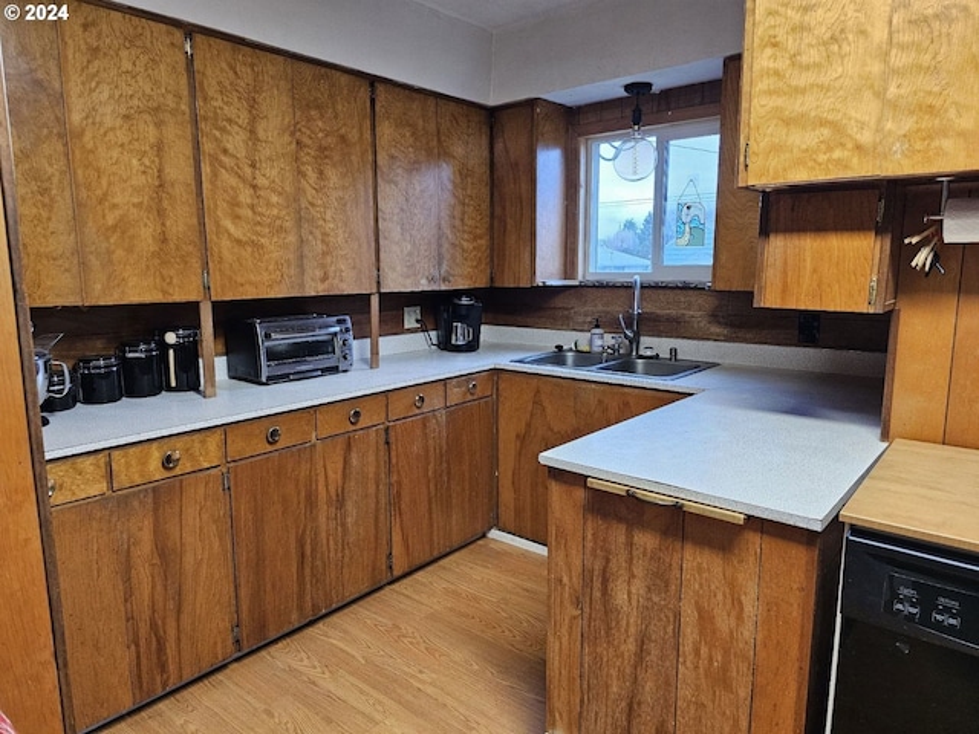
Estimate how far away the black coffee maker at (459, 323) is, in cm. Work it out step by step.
Edges: (460, 294), (460, 352)
Actual size ≈ 30.7 cm
Size in pixels = 352 - 294 = 58 px
Focal length ≈ 650 px
Depth = focal length · actual size / size in pixels = 650 · 30.7 / 58 = 344.1 cm
